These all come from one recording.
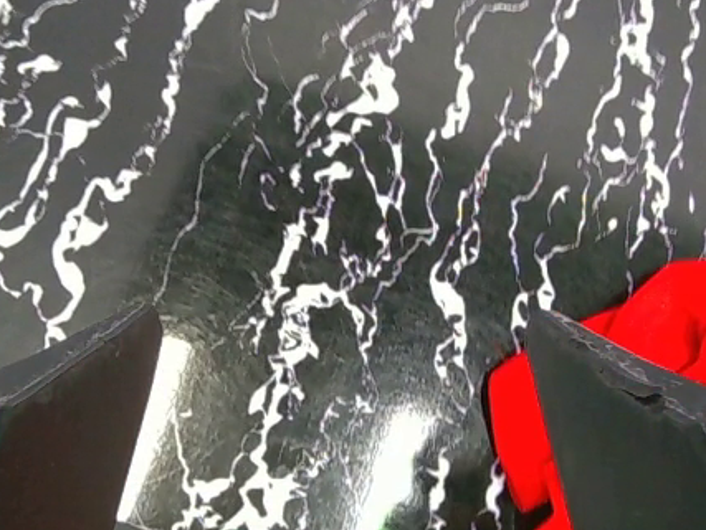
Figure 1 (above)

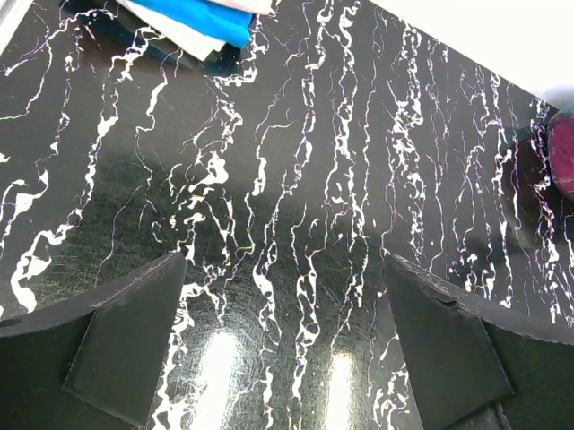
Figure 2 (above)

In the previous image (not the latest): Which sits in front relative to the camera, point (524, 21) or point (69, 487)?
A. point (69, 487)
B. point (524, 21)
A
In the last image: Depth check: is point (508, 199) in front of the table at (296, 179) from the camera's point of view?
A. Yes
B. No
B
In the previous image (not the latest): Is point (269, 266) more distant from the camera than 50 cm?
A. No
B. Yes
A
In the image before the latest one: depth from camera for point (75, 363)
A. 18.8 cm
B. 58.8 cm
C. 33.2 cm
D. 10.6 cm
D
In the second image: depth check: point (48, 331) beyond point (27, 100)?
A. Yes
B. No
B
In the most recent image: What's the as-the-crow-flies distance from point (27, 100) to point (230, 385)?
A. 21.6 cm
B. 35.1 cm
B
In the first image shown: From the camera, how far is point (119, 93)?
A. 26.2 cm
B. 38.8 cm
B
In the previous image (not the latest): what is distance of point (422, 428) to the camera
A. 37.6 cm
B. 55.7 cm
A
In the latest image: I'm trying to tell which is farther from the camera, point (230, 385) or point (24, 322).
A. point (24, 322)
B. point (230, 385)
B
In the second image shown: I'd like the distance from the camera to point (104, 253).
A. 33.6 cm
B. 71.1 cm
A
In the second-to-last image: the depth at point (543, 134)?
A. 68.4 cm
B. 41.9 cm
B
